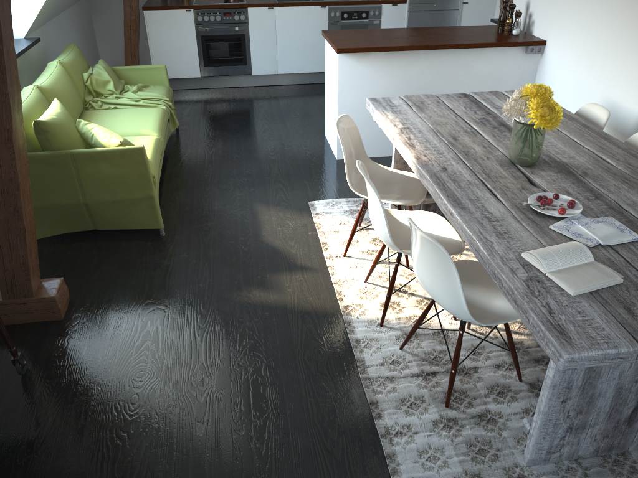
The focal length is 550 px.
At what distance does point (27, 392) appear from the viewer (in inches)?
95.5

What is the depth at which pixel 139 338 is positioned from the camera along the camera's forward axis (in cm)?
273

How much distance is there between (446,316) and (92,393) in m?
1.73

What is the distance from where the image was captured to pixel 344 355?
103 inches

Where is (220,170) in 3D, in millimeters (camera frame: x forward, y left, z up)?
(4459, 792, 551)

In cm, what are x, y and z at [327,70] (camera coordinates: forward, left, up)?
(474, -7, 145)

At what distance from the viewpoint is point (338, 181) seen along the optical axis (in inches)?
169

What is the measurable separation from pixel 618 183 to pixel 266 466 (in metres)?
1.90

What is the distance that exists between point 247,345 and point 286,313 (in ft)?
0.99

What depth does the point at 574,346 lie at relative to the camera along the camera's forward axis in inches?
59.9

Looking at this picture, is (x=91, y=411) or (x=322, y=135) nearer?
(x=91, y=411)

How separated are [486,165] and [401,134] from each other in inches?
21.0

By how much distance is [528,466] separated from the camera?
209cm

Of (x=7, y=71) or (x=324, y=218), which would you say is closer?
(x=7, y=71)

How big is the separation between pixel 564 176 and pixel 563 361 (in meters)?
1.23

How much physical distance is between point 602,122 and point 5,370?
11.2 feet

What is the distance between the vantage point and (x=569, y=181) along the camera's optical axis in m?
2.44

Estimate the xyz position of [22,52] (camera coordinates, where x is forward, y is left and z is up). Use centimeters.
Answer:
(396, 212, 134)

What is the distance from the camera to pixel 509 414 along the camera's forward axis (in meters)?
2.30

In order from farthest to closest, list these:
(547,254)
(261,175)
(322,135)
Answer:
(322,135) → (261,175) → (547,254)

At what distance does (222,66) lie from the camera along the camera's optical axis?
20.8 feet

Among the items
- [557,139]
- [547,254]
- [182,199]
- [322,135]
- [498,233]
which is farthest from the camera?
[322,135]

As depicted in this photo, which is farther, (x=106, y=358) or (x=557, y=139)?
(x=557, y=139)
